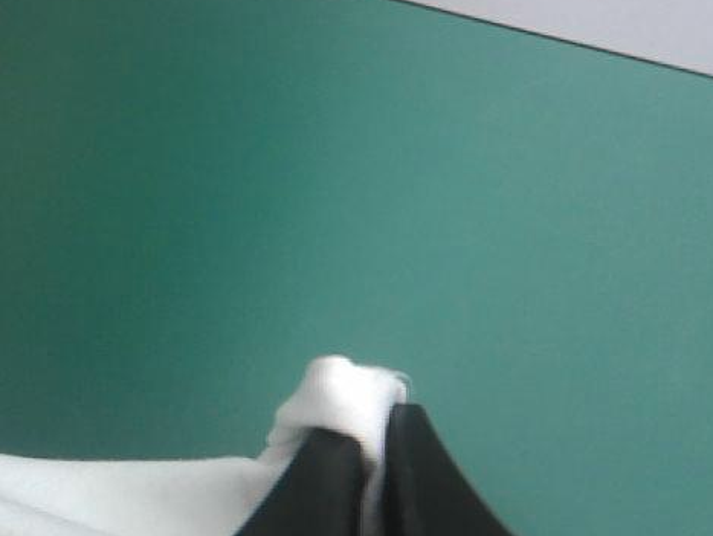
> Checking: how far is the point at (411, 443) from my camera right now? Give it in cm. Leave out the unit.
10.3
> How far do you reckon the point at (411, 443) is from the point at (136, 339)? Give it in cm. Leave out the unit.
20.9
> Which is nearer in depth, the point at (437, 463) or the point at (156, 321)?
point at (437, 463)
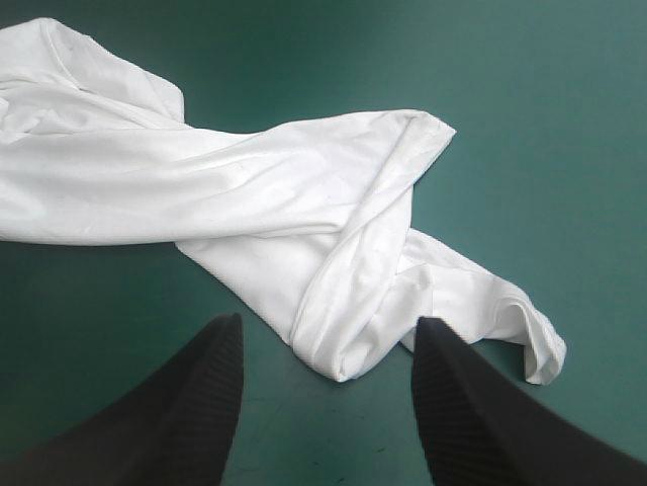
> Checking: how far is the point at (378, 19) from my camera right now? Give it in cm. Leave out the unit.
48.8
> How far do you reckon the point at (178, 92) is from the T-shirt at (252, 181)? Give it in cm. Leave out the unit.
11.1
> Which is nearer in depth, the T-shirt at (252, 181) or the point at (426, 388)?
point at (426, 388)
